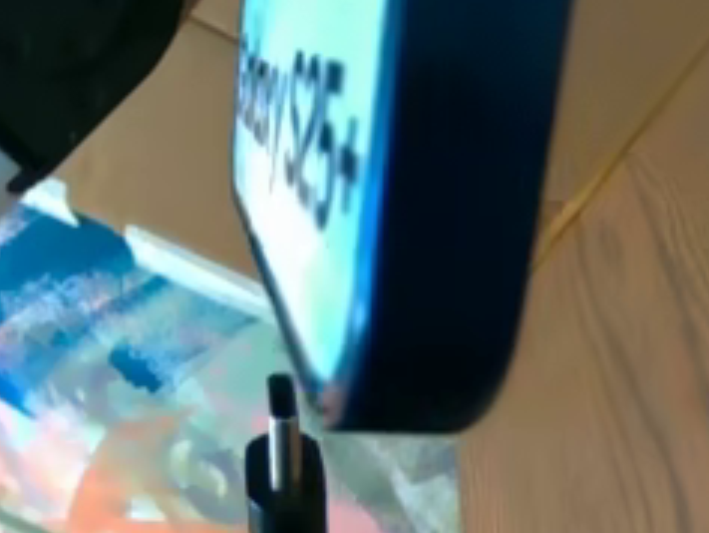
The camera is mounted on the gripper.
Can you tell how far the spot at column 139, row 354 is from the camera? Answer in mm. Answer in JSON.
=> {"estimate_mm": 973}
Work out whether the spot at column 468, row 495 or the spot at column 76, row 471 is the more distant one. Answer in JSON.
=> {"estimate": "spot at column 76, row 471"}
what is distance of the spot at column 614, row 46 to the camera
Answer in mm. Answer in JSON.
=> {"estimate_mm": 780}
Depth to the spot at column 70, row 58, please. Answer in mm. Answer in JSON.
=> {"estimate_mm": 201}
Is the spot at column 584, row 82 more distant from the camera than 300 mm? Answer in JSON.
=> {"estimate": true}
